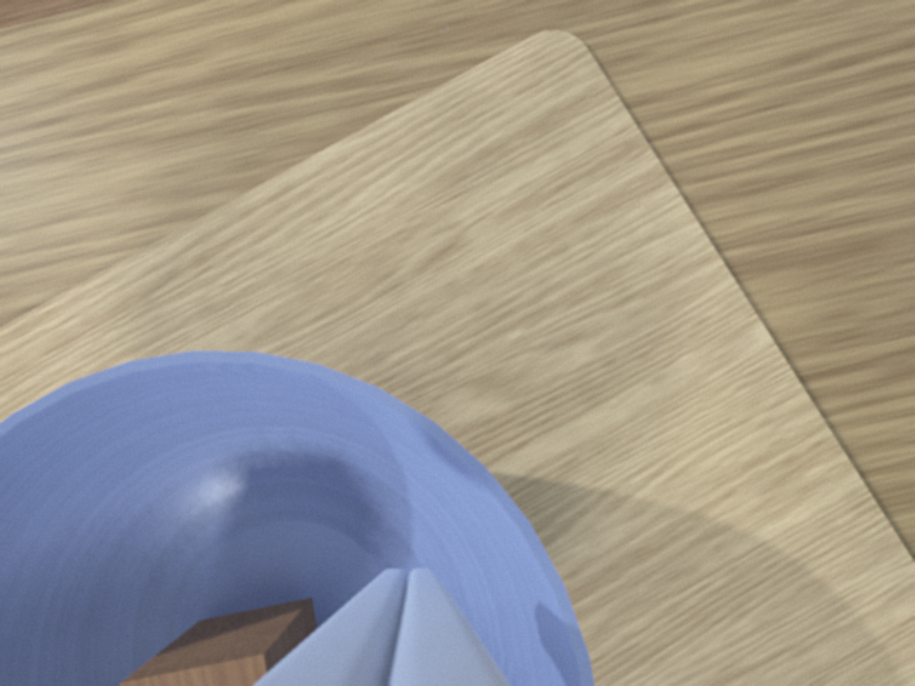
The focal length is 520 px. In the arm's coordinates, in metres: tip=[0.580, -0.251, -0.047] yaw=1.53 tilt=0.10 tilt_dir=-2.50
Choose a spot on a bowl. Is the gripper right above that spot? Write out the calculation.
Bowl: at (249, 516)
Going straight down, the gripper lands at: (428, 532)
Offset right in the image ≈ -0.066 m
Offset up in the image ≈ 0.002 m
Image right, in the arm's axes = (cos(yaw), sin(yaw)) = (cos(1.53), sin(1.53)) = (0.041, 0.999)
Image up, in the arm's axes = (-sin(yaw), cos(yaw)) = (-0.999, 0.041)
Move = offset right × image right + offset up × image up = -0.066 × (0.041, 0.999) + 0.002 × (-0.999, 0.041) = (-0.005, -0.066) m
New position = tip + move = (0.580, -0.251) + (-0.005, -0.066) = (0.575, -0.317) m
Length of the move = √((-0.005)² + (-0.066)²) = 0.066 m
Lined up (within 0.02 m)? 0.066 ≥ 0.02, so no
